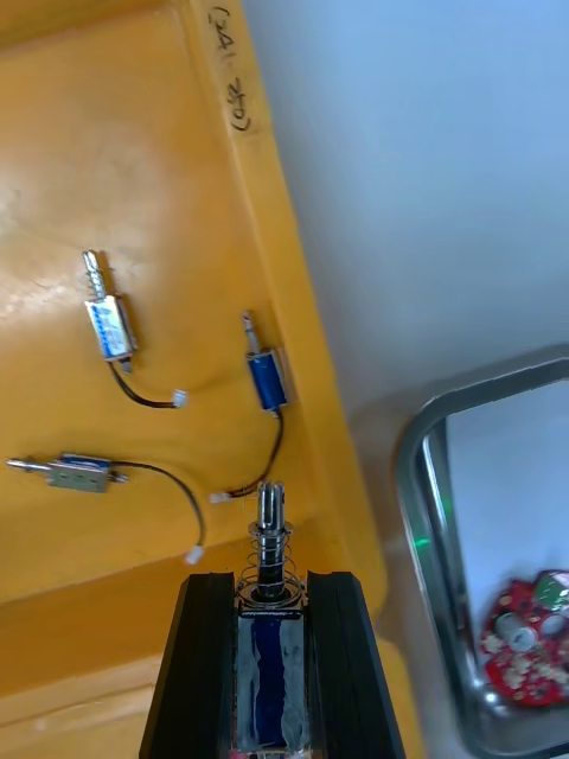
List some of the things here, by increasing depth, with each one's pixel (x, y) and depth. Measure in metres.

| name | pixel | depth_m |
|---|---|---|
| yellow plastic tray | [139, 132] | 0.217 |
| silver metal tray | [491, 726] | 0.297 |

